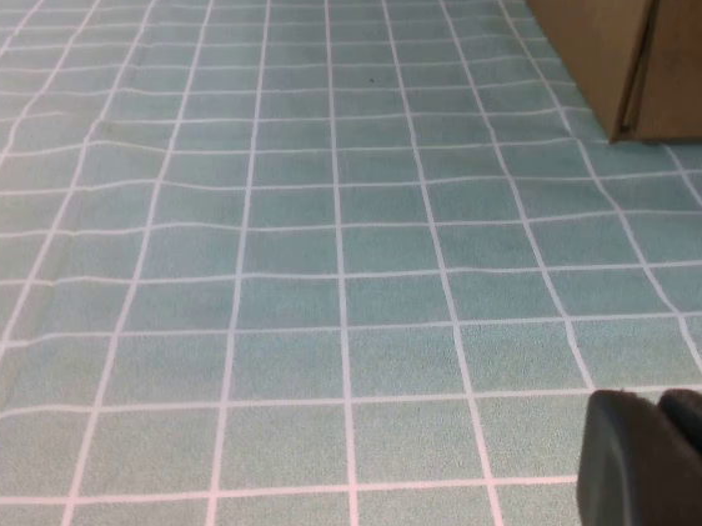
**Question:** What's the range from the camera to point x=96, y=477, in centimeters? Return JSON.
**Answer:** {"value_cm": 27.5}

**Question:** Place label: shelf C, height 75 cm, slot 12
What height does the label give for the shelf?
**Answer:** The label gives a height of 75 cm.

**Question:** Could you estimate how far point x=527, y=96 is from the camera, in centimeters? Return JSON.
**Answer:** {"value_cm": 50.8}

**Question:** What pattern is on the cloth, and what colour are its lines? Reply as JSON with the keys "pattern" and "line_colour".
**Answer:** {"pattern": "grid", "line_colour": "pale pink"}

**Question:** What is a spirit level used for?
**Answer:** A spirit level is used to check whether a surface is perfectly horizontal or vertical.

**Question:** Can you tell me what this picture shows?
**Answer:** A green cloth with a checked pattern of pale lines covers a surface, with a brown, box-like object at the top right and part of a dark gripper at the bottom right.

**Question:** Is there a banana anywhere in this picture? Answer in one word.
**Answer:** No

